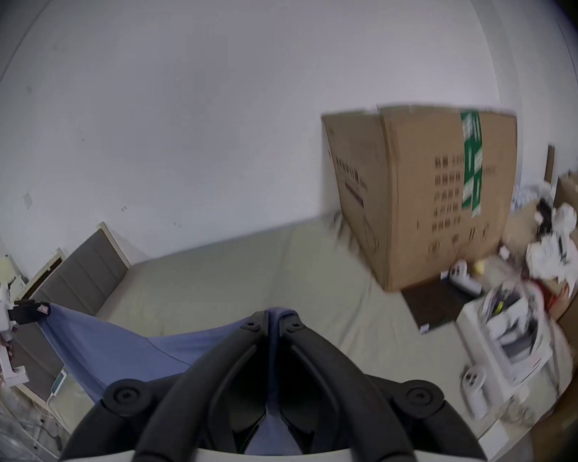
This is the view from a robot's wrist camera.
From where this photo was taken, how far away is the surface at <162, 204>? In cm, please. Roughly is fine. -> It's about 102 centimeters away.
Please tell me the depth of the surface at <145, 278> as seen from the camera. In cm, please. Roughly is fine. -> 100 centimeters from the camera.
Give me the range from the camera to the surface at <247, 157>. In cm, please. Roughly is fine. -> That's 94 centimeters.
I'm checking: the surface at <400, 310> further than 29 centimeters from the camera? Return a boolean. -> true
Which is the far one, the surface at <377, 202> or the surface at <322, 279>? -> The surface at <322, 279>, by depth.
What's the distance from my viewpoint to the surface at <407, 273>? In cm, please. Roughly is fine. -> It's about 54 centimeters away.
